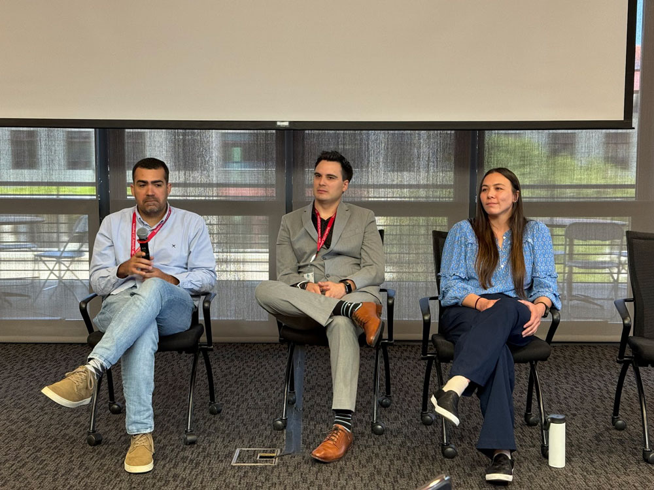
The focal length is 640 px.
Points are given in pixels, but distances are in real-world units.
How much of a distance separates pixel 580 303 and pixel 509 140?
1320 mm

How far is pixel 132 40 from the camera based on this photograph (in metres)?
4.11

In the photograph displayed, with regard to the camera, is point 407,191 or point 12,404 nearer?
point 12,404

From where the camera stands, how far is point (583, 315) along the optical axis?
15.6ft

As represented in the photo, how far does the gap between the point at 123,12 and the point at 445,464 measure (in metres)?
3.30

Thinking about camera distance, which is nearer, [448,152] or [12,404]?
[12,404]

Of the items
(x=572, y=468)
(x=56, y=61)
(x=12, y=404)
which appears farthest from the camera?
(x=56, y=61)

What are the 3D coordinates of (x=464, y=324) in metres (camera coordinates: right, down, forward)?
(0.64, 0.37, 2.97)

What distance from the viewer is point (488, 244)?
10.4 ft

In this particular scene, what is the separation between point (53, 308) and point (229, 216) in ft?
4.87

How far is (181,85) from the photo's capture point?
163 inches

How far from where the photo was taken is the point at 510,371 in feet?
9.15

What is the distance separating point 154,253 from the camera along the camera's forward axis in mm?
3334

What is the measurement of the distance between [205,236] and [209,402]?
0.90 m

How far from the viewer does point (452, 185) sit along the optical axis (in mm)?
4668

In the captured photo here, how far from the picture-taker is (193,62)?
4.12 meters

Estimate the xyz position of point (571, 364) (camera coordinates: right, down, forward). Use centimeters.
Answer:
(163, 80, 428)

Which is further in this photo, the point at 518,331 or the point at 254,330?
the point at 254,330

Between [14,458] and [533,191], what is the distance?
3.65 meters

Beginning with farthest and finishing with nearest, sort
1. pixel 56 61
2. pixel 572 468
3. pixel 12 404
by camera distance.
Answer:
pixel 56 61 → pixel 12 404 → pixel 572 468

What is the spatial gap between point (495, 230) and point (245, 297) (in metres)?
2.16

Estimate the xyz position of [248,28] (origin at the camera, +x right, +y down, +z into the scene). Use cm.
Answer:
(-50, -138, 409)

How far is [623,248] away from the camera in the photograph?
15.4 feet
